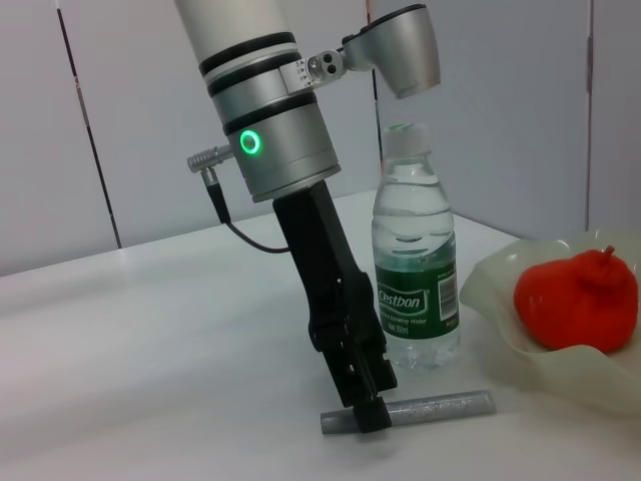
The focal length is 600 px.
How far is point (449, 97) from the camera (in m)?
0.744
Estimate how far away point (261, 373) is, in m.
0.481
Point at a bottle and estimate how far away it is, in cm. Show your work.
Position in the image: (413, 224)
Edges: (408, 124), (419, 369)
Span in the image = √((419 − 408)² + (369 − 124)²) = 245 px
Physical span ≈ 18.0 cm
Depth = focal length × physical span ÷ span in the image = 600 × 18.0 ÷ 245 = 44.1 cm
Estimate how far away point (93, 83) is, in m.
0.776
